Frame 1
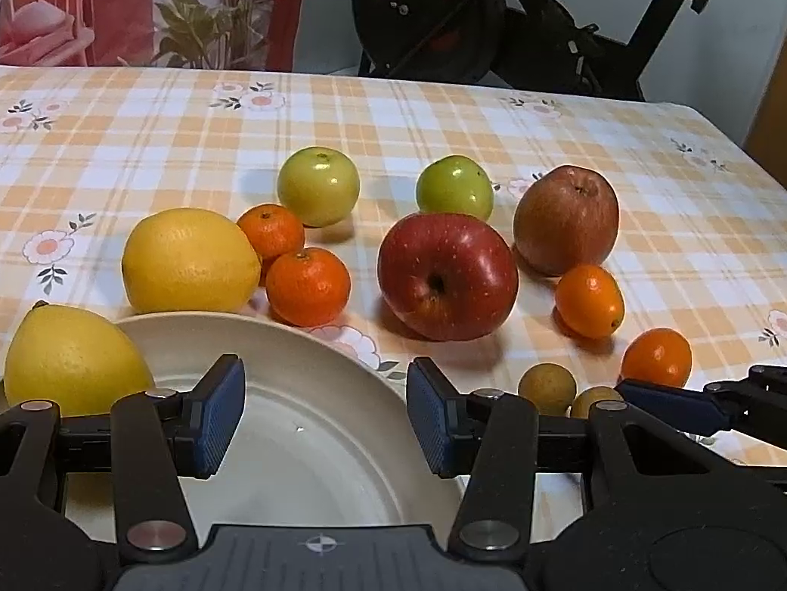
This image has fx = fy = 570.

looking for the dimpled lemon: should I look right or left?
left
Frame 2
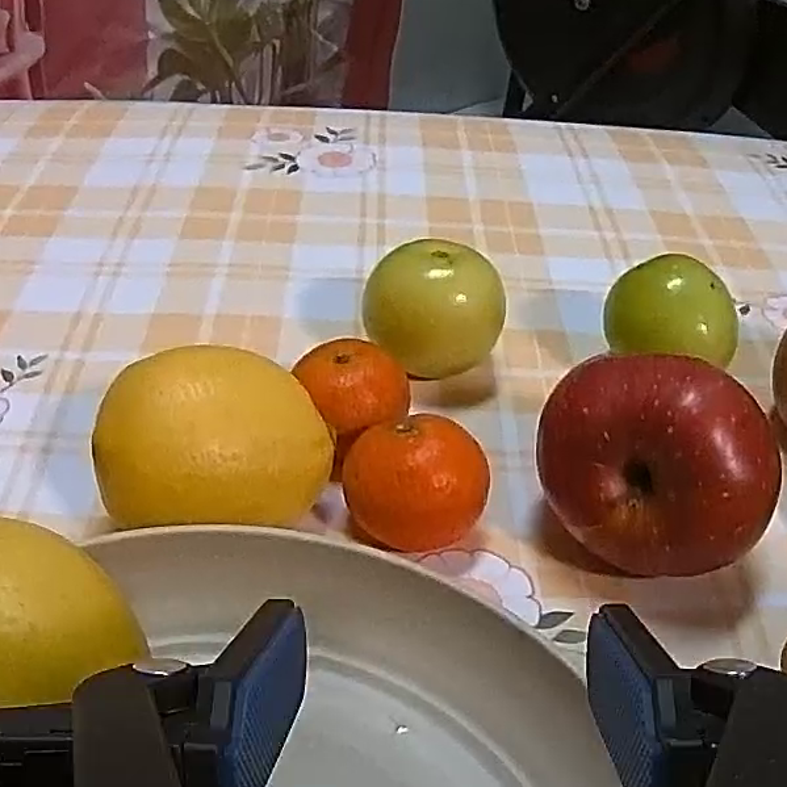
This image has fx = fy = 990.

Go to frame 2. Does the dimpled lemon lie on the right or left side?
left
